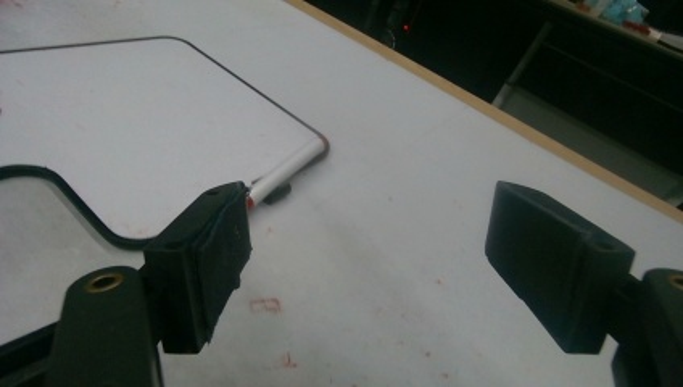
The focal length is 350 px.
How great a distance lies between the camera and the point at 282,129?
0.867ft

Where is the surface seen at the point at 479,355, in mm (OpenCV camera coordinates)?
(70, 82, 175)

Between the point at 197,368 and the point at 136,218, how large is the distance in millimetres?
81

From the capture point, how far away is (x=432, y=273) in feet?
0.677

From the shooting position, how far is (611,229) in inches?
11.71

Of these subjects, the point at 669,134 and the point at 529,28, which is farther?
the point at 529,28

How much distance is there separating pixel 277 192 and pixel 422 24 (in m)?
1.835

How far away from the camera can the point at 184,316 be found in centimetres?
6.7

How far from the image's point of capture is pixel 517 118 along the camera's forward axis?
1518mm

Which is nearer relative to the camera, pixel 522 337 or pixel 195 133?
pixel 522 337

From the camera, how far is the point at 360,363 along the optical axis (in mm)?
156

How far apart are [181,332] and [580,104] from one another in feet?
5.385

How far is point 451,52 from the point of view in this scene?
5.526 feet

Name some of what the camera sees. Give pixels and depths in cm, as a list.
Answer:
- whiteboard [121,121]: 22.2 cm
- marker [287,168]: 23.1 cm

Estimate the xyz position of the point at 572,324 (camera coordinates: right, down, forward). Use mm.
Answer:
(47, 27, 71)

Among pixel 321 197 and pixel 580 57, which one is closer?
pixel 321 197

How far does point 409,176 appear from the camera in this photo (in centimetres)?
27.3

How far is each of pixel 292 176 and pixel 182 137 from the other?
7.5 centimetres
